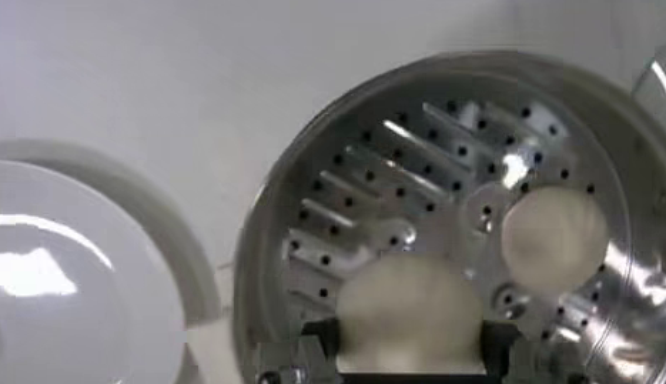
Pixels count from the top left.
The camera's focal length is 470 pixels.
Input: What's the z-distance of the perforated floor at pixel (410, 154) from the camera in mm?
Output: 328
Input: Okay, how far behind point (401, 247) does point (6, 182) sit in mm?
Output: 119
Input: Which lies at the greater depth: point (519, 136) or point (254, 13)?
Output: point (254, 13)
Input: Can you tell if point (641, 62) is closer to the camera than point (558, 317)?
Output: No
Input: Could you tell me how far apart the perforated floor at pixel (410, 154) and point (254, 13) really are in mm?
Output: 225
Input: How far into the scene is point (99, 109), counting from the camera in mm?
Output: 466
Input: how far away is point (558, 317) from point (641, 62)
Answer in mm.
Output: 296
